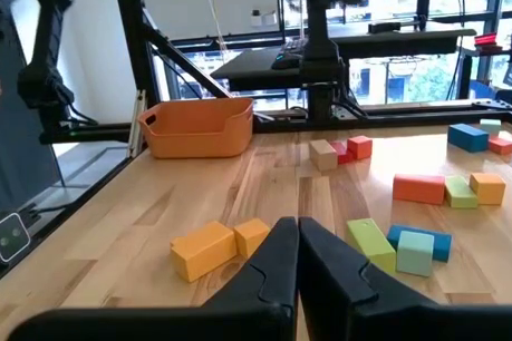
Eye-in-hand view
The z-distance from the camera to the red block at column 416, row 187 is 45.3cm.
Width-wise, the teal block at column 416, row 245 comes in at 2.9cm.
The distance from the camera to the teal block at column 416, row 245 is 33.2cm.
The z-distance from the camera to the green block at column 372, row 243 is 33.9cm.
